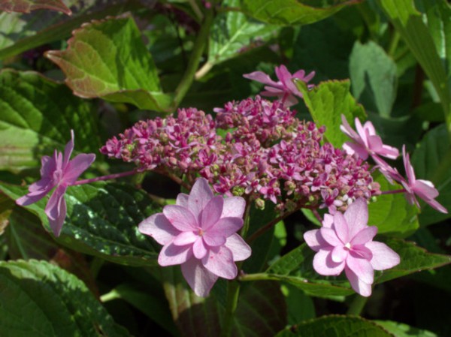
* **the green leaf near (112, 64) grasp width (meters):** 0.065
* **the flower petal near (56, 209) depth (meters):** 0.397
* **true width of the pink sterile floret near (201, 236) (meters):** 0.038
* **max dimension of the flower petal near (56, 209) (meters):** 0.022
